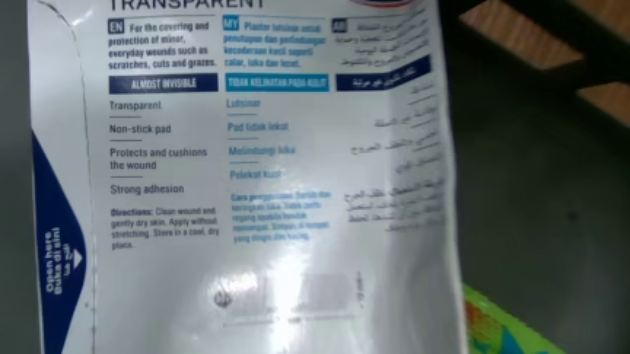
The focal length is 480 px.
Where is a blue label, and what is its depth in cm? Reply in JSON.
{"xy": [349, 82], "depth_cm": 8.7}
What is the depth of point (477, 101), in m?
0.12
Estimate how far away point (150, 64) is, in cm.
8.3
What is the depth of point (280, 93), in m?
0.09
